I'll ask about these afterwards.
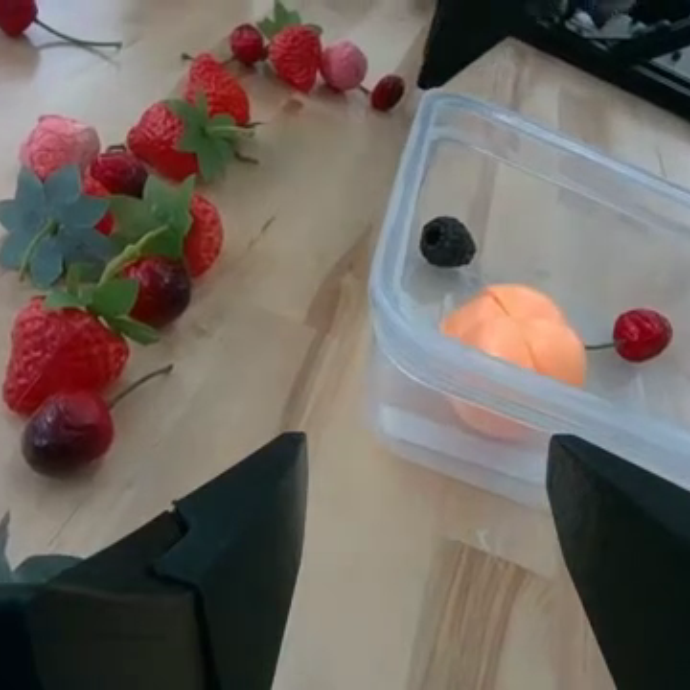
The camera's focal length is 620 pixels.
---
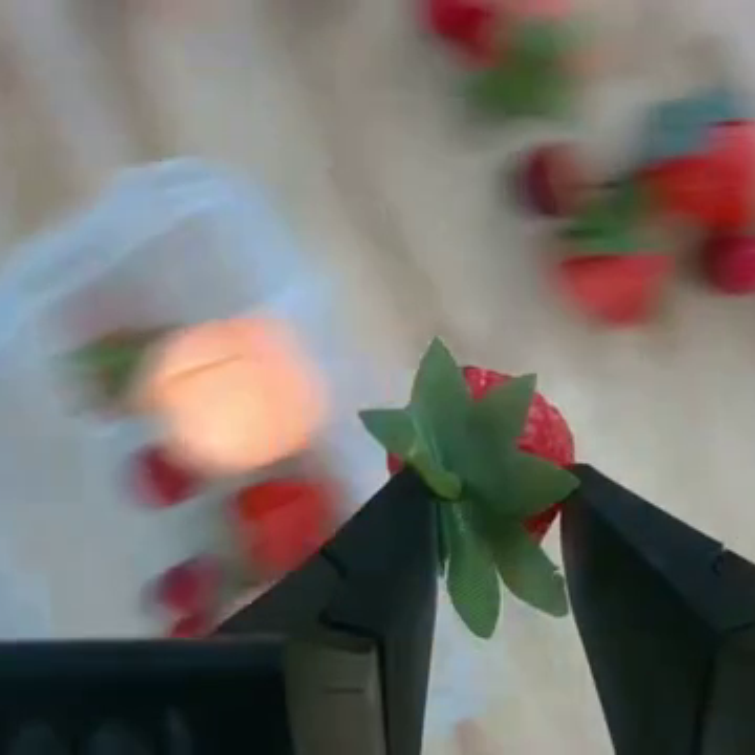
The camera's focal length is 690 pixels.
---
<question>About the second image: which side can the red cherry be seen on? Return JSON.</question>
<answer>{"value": "left"}</answer>
